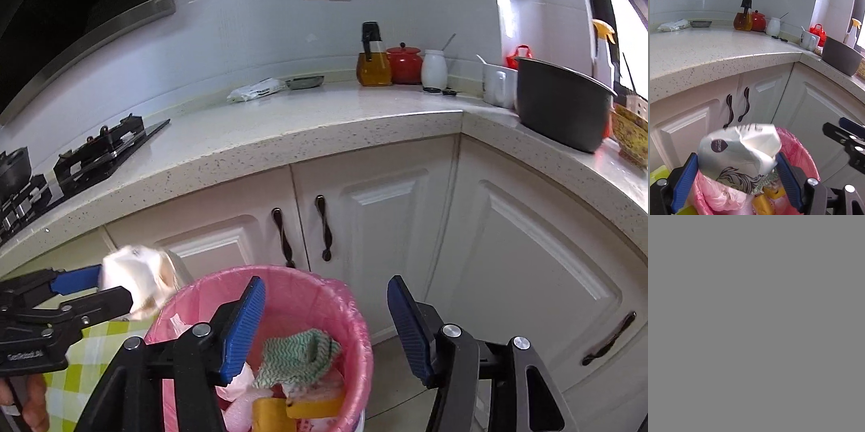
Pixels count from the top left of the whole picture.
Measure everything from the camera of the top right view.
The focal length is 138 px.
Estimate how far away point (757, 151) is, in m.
0.11
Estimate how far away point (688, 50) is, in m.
0.24
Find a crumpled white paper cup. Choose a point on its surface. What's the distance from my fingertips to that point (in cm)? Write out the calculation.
Where the fingertips would meet: at (737, 156), depth: about 13.1 cm
Crumpled white paper cup: at (738, 156), depth: about 10.6 cm
Forward = object depth - fingertip depth = 10.6 - 13.1 = -2.5 cm
Right of the fingertips: about 0.1 cm
Down from the fingertips: about -0.7 cm
Distance = sqrt(forward^2 + right^2 + down^2) = sqrt((-2.5)^2 + 0.1^2 + (-0.7)^2) = 2.6 cm
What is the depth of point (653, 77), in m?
0.15
